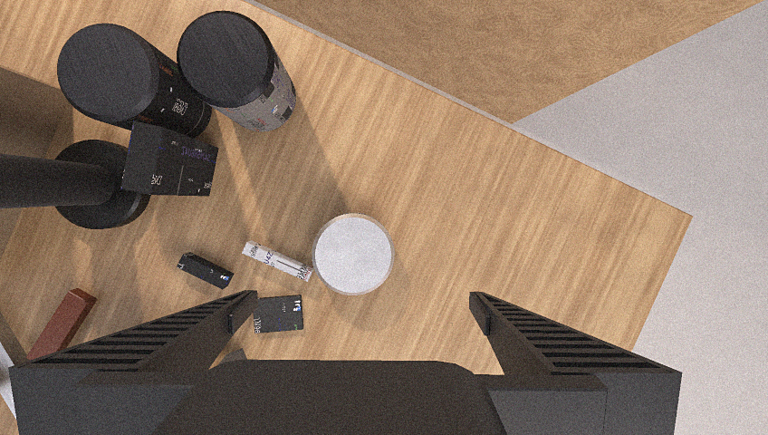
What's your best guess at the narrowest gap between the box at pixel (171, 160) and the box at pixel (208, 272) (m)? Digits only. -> 0.063
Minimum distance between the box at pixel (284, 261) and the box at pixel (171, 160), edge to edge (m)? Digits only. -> 0.064
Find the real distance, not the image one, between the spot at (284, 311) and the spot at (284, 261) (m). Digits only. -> 0.058
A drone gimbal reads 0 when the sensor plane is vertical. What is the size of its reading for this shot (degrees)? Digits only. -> 85
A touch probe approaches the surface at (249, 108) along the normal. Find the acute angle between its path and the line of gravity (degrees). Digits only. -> 90
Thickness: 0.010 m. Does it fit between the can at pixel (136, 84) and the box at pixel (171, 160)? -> nope
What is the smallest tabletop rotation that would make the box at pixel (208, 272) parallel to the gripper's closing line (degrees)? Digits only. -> 27
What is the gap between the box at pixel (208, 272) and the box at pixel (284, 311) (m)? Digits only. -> 0.030
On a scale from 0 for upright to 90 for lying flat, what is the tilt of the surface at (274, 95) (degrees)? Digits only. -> 0
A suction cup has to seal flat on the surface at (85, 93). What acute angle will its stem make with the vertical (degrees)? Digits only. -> 0
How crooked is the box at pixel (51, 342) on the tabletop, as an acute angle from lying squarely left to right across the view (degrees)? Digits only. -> 57
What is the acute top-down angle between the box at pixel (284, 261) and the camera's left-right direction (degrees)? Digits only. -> 25
